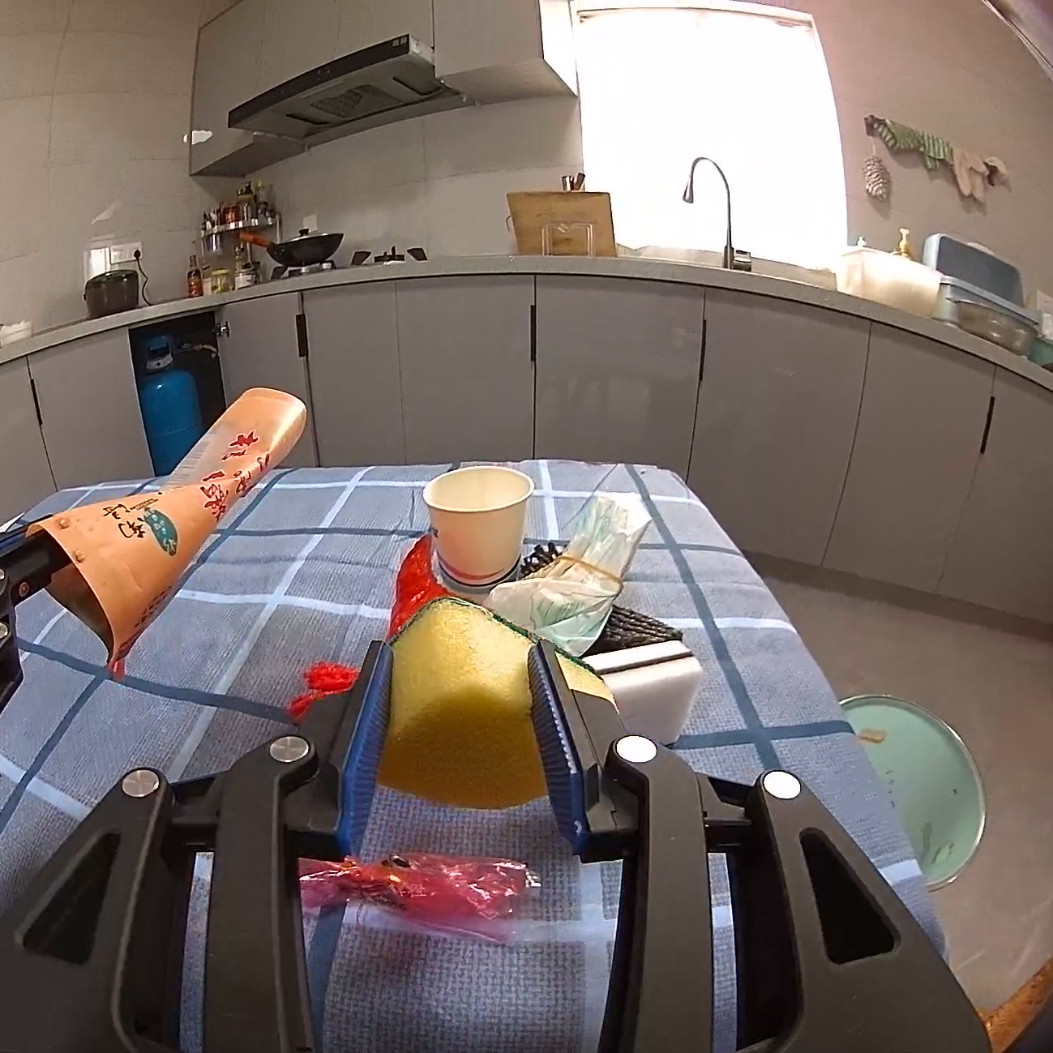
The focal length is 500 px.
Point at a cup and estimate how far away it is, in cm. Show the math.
Location: (484, 524)
Opposite edges: (430, 516), (522, 535)
Span in the image = √((522 - 430)² + (535 - 516)²) = 94 px
True span ≈ 6.1 cm
Distance from the camera = focal length · true span / span in the image = 500 · 6.1 / 94 = 32.4 cm
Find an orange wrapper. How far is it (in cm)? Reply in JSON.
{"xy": [132, 546], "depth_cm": 13.8}
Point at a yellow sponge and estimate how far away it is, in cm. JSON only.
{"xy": [461, 741], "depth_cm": 10.8}
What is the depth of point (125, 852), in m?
0.045
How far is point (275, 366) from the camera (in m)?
1.673
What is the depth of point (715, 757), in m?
0.218
